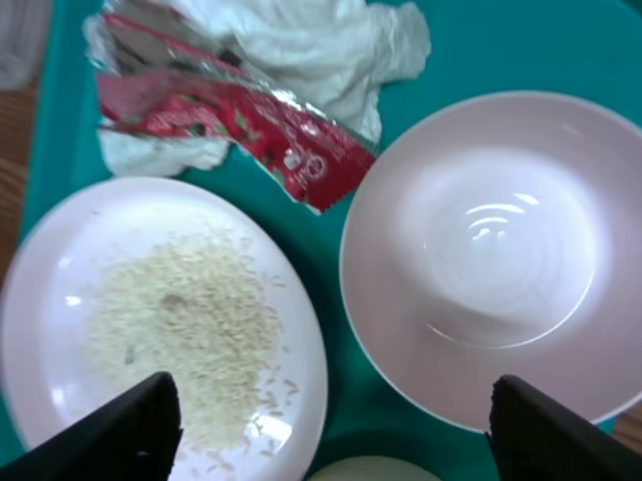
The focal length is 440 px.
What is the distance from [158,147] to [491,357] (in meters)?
0.188

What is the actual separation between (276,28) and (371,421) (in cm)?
17.9

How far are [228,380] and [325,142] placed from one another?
5.09 inches

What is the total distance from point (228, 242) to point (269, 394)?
0.079 metres

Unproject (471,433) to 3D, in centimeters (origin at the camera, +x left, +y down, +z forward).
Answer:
(-7.0, 9.0, 20.0)

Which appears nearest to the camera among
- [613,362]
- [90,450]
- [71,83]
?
[90,450]

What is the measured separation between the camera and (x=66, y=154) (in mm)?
245

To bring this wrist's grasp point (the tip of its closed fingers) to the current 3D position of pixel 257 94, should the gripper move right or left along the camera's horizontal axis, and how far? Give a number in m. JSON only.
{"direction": "left", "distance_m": 0.026}

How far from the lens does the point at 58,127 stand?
24.0 centimetres

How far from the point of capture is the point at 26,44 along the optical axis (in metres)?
0.248

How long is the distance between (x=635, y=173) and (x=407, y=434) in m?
0.149

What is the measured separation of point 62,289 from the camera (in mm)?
238

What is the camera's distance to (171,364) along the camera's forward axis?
21.9 cm

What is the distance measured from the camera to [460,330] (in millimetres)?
187

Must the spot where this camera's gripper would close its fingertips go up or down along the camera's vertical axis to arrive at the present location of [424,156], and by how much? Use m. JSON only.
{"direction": "up", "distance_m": 0.066}

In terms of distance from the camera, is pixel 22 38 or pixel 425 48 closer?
pixel 425 48

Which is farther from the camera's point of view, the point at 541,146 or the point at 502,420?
the point at 541,146

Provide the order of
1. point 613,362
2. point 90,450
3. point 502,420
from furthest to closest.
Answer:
1. point 613,362
2. point 502,420
3. point 90,450

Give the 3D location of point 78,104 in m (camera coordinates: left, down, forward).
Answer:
(0.134, -0.075, 0.242)

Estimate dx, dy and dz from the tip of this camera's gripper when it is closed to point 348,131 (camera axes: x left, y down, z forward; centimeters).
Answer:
(-0.8, -7.5, 6.7)

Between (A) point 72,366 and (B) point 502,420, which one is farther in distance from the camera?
(A) point 72,366

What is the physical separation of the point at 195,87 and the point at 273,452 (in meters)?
0.178

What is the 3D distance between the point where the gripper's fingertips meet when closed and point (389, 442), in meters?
0.135

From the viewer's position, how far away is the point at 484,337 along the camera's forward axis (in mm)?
186

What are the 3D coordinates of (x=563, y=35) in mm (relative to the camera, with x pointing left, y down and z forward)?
(-103, -87, 179)

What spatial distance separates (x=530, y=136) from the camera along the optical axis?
6.15 inches

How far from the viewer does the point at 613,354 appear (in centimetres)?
15.3
